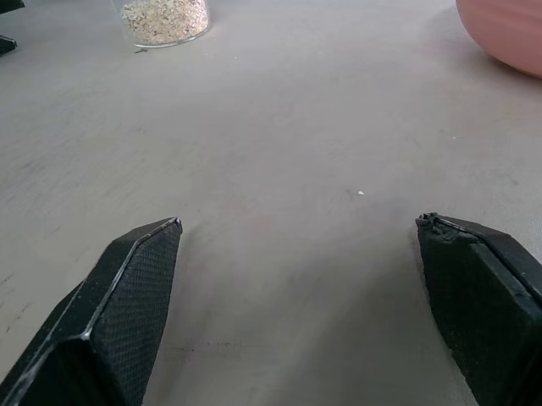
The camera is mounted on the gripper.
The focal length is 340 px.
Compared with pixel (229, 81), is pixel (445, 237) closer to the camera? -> yes
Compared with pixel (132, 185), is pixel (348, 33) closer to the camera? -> no
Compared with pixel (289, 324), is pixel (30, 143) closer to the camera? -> no
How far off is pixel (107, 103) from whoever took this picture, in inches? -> 7.4
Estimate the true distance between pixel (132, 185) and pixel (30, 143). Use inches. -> 3.0
